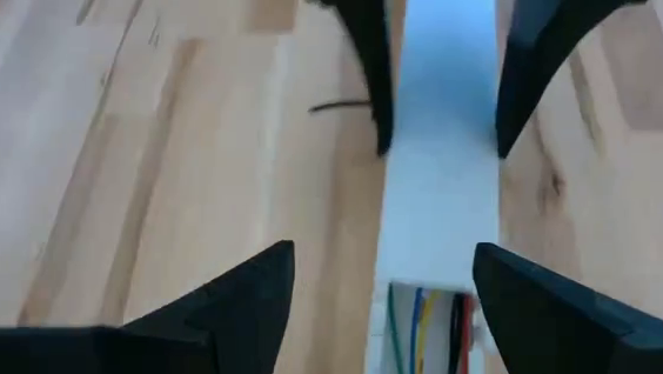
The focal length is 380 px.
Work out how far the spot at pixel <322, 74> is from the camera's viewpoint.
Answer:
It's 28.4 centimetres away.
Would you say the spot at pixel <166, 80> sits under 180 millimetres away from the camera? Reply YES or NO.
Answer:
NO.
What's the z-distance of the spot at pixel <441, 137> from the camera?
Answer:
I'd say 18.5 centimetres.
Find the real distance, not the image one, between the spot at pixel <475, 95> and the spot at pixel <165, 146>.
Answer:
20.5 centimetres
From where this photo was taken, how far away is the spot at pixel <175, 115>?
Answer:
27.9 centimetres or so.
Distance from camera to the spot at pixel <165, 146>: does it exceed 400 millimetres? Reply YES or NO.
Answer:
NO.
